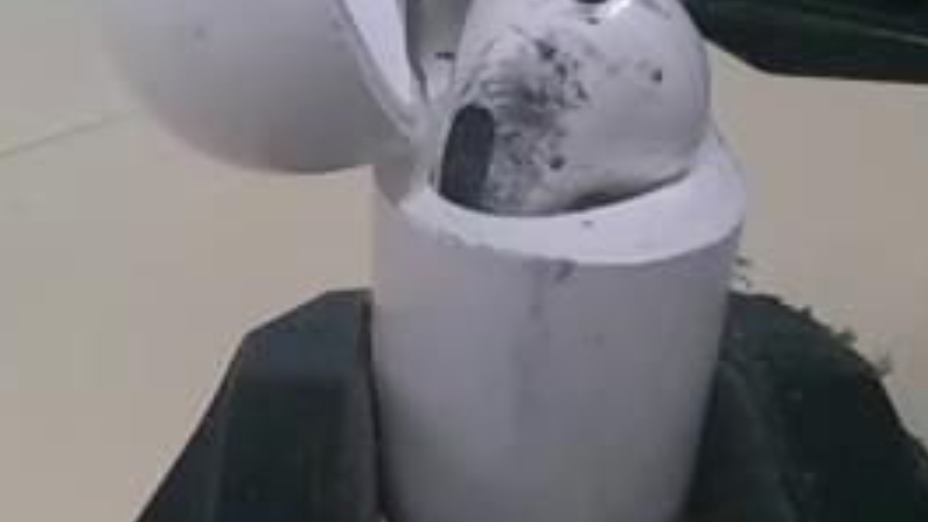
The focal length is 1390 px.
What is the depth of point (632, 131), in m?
0.07
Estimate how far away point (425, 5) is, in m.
0.08
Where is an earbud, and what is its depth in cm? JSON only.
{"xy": [586, 82], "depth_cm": 6.8}
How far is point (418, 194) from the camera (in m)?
0.07
